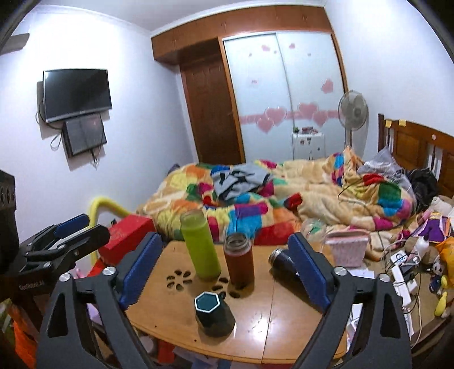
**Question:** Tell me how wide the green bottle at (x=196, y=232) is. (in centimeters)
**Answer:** 6.0

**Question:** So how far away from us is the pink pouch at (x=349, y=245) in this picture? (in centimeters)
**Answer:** 46.6

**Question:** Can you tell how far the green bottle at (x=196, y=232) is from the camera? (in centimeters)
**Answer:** 35.1

